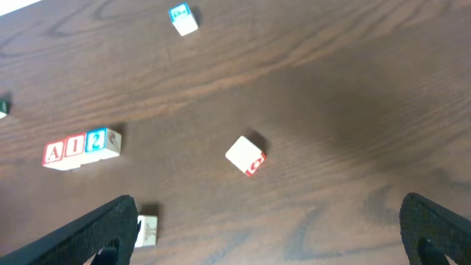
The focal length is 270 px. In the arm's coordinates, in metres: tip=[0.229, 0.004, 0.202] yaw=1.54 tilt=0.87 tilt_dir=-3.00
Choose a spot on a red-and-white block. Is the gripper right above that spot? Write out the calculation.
Red-and-white block: pixel (245, 155)
Spot straight below the gripper: (305, 231)
Error right in the picture: about -0.059 m
Error up in the picture: about 0.075 m
Picture right, in the arm's axes = (cos(yaw), sin(yaw)) = (cos(1.54), sin(1.54)) = (0.031, 1.000)
Picture up, in the arm's axes = (-sin(yaw), cos(yaw)) = (-1.000, 0.031)
Move = error right * picture right + error up * picture up = -0.059 * (0.031, 1.000) + 0.075 * (-1.000, 0.031) = (-0.077, -0.057) m
Target = tip + move = (0.229, 0.004) + (-0.077, -0.057) = (0.152, -0.053) m
Length of the move = sqrt((-0.077)^2 + (-0.057)^2) = 0.096 m
Lined up (within 0.02 m)? 0.096 >= 0.02, so no
